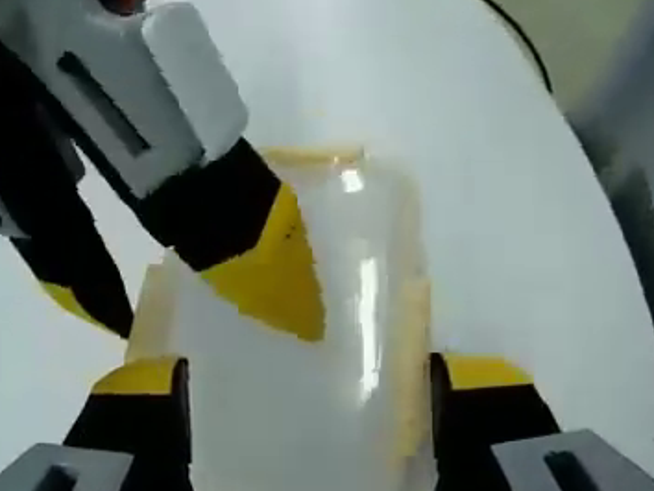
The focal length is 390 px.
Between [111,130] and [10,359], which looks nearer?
[111,130]

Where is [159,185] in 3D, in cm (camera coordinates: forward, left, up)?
(7.8, 3.6, 1.2)

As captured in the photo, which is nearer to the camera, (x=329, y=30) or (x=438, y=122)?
(x=438, y=122)

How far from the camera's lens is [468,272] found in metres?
0.21

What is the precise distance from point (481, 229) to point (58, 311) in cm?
30.8

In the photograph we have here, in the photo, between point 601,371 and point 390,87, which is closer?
point 601,371

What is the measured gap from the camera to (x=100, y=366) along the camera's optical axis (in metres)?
0.23

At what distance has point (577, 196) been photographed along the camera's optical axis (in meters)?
0.21

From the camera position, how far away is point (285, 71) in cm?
30.3

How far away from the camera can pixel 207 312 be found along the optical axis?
0.760 ft

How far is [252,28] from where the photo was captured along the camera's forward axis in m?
0.34

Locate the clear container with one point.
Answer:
(316, 490)

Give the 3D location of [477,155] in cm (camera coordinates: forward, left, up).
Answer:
(23.7, -9.9, 5.5)

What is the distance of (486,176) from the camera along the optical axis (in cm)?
23.1

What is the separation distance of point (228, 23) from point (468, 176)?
0.973 feet

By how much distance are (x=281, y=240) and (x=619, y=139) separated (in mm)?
254

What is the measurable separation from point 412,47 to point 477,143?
0.11 meters

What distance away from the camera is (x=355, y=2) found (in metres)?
0.33
